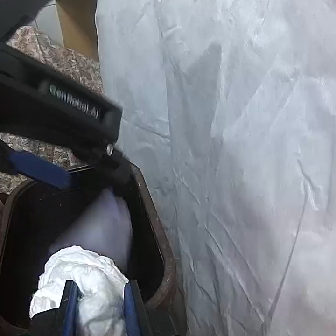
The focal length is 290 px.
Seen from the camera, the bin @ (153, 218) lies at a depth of 0.339 m.
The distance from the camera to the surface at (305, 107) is 0.186 m.
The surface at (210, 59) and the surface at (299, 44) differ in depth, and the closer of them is the surface at (299, 44).
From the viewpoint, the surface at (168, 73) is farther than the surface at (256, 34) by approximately 0.146 m.
